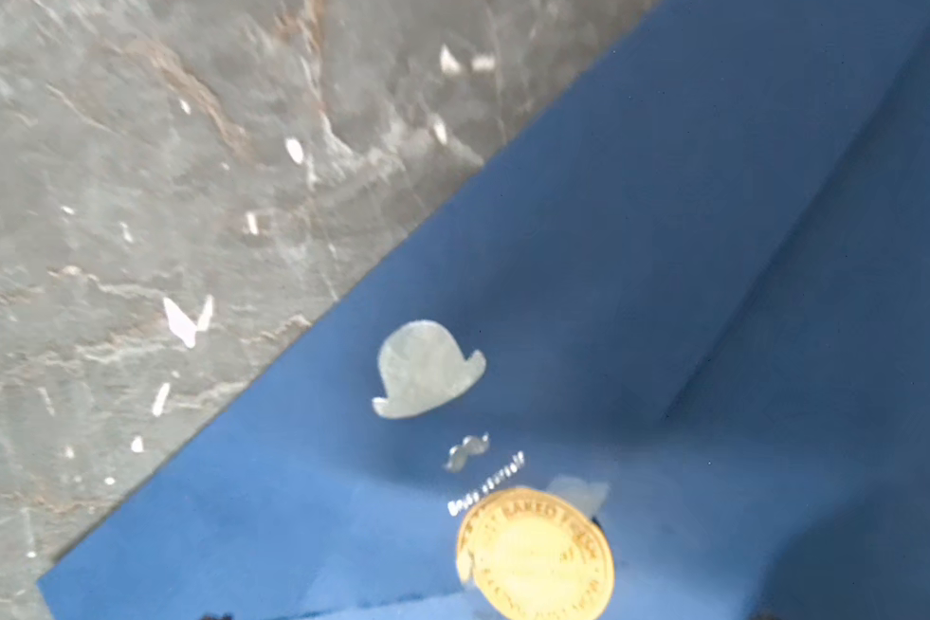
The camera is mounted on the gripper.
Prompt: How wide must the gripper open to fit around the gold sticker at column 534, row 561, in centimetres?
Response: 2.8cm

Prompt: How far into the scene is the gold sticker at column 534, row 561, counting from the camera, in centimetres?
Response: 11.2cm

